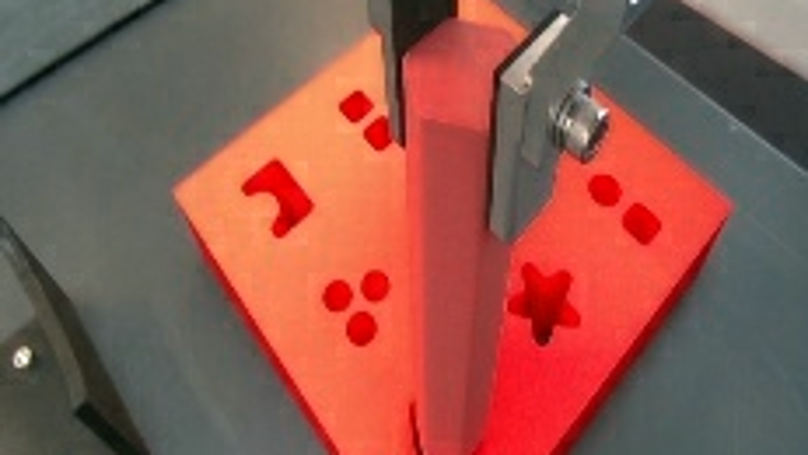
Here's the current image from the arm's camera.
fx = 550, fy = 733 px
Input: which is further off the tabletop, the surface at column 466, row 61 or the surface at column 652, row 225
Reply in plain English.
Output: Of the surface at column 466, row 61 and the surface at column 652, row 225, the surface at column 466, row 61 is higher.
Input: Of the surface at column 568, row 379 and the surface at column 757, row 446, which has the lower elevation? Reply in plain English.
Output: Of the surface at column 568, row 379 and the surface at column 757, row 446, the surface at column 757, row 446 is lower.
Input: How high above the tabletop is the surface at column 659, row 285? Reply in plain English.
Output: Relative to the tabletop, the height of the surface at column 659, row 285 is 0.048 m.
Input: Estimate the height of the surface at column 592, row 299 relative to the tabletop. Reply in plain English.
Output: Measured up from the tabletop, the surface at column 592, row 299 is at 0.049 m.
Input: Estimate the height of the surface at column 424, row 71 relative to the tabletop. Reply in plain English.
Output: The surface at column 424, row 71 is 0.200 m above the tabletop.
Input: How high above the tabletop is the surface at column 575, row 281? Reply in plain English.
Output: Measured up from the tabletop, the surface at column 575, row 281 is at 0.049 m.
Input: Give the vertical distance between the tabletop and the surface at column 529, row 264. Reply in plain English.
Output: Relative to the tabletop, the height of the surface at column 529, row 264 is 0.048 m.
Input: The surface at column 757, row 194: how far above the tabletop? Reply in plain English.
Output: Measured up from the tabletop, the surface at column 757, row 194 is at 0.000 m.
